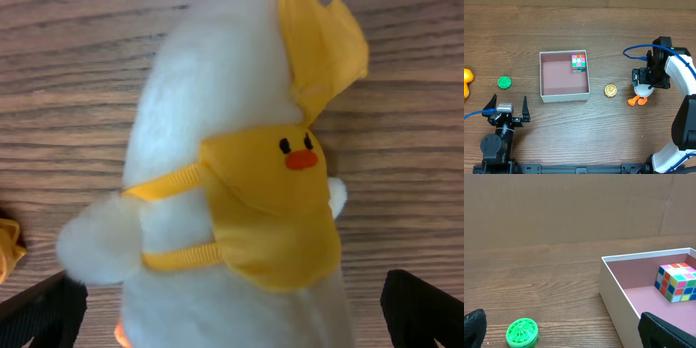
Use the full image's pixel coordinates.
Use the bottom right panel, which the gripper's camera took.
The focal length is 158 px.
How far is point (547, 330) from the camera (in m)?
0.28
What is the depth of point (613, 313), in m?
0.27
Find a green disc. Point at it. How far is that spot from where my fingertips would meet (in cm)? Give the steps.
Where the fingertips would meet: at (562, 317), depth ≈ 9.5 cm
Green disc: at (523, 333), depth ≈ 24.6 cm
Forward = object depth - fingertip depth = 24.6 - 9.5 = 15.1 cm
Right of the fingertips ≈ -6.3 cm
Down from the fingertips ≈ 8.0 cm
Total distance = √(forward² + right² + down²) = √(15.1² + (-6.3)² + 8.0²) = 18.2 cm
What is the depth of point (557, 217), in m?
0.56
